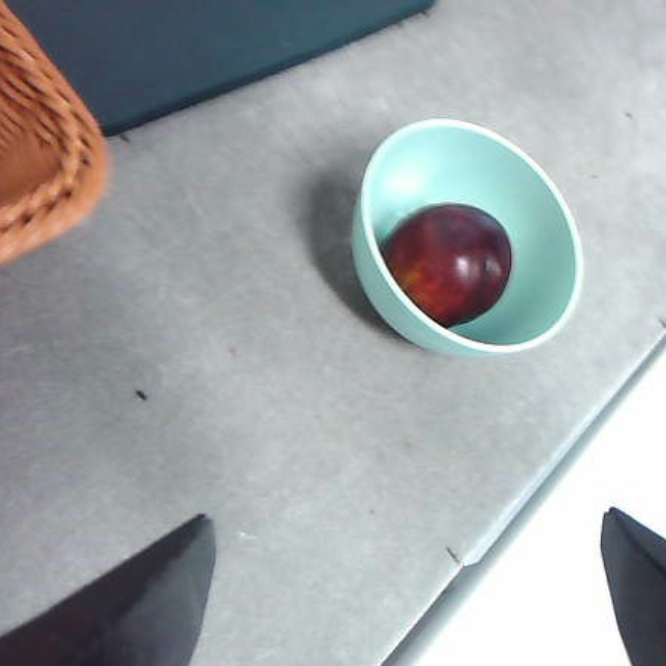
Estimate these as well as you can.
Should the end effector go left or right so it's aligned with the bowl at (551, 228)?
Right
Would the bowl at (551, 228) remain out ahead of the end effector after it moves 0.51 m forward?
Nope
